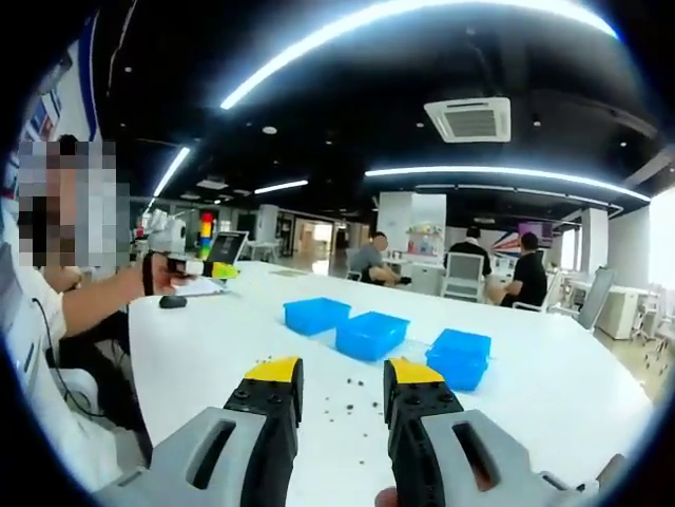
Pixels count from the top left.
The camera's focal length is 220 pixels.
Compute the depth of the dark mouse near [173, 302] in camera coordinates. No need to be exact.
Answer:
Its depth is about 54 cm.
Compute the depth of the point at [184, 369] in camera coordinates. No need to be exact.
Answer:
Its depth is about 28 cm.
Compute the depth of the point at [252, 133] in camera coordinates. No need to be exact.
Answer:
Its depth is about 303 cm.
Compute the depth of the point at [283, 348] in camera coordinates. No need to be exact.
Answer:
Its depth is about 45 cm.
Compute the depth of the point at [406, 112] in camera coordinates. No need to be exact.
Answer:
Its depth is about 225 cm.
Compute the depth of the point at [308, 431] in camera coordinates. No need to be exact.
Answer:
Its depth is about 22 cm.
